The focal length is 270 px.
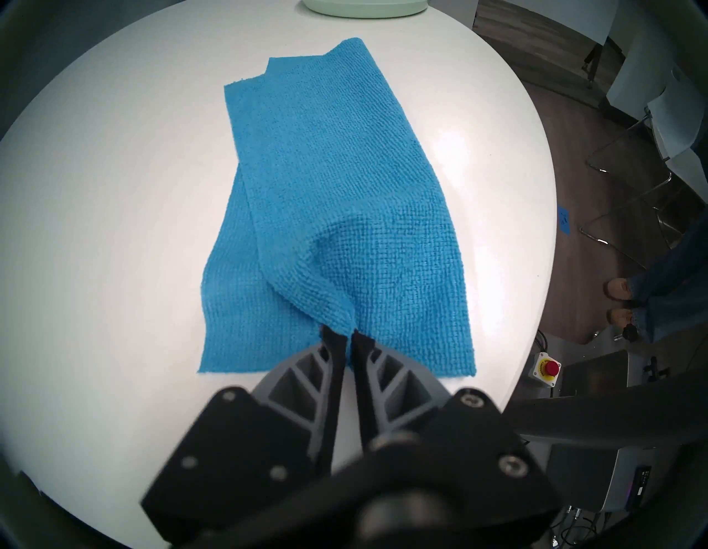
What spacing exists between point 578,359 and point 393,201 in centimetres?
92.5

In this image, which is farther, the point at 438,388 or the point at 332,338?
the point at 332,338

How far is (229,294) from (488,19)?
11.563 ft

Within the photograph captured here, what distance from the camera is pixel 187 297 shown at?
0.13 m

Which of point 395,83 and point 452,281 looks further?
point 395,83

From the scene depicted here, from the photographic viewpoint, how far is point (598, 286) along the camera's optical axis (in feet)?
3.03

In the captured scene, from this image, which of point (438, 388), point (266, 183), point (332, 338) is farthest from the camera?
point (266, 183)

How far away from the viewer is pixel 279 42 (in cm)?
25.0

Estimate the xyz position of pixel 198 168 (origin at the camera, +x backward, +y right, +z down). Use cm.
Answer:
(-16.8, -10.2, -7.0)

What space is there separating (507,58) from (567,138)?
937mm

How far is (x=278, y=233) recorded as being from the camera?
0.15m

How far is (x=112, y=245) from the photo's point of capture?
0.470 feet

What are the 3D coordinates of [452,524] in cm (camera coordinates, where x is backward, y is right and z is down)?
(-3.8, 1.7, 4.3)

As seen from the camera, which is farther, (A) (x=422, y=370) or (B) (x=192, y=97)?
(B) (x=192, y=97)

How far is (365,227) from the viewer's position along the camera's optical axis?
13.5cm

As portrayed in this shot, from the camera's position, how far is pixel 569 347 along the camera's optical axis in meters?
0.73

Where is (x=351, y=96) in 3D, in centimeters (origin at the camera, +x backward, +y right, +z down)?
(-19.0, -0.1, -13.1)

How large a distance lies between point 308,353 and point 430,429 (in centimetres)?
5.2

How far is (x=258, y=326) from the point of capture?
0.13 metres

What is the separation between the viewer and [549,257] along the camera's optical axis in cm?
13.6

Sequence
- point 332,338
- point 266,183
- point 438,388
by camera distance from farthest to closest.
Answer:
1. point 266,183
2. point 332,338
3. point 438,388

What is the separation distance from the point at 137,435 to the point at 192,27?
0.49m

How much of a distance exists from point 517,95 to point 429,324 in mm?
224
